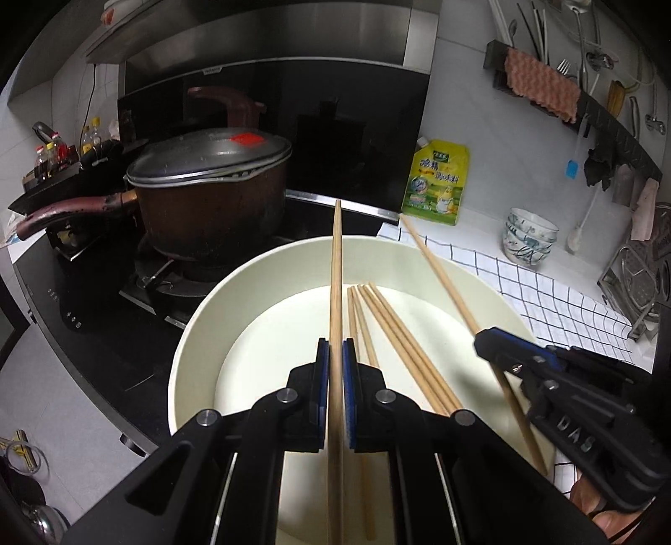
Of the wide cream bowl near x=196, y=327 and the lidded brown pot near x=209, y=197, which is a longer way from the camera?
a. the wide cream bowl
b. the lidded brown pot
b.

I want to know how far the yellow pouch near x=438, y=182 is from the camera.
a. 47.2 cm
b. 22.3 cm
a.

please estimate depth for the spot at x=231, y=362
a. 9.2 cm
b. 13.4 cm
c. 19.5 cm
c.

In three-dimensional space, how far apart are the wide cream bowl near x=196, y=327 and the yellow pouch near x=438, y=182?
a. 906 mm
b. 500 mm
b.

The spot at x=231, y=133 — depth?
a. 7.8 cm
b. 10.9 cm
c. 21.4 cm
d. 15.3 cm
c.

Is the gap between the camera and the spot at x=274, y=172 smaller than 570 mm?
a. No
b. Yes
b.

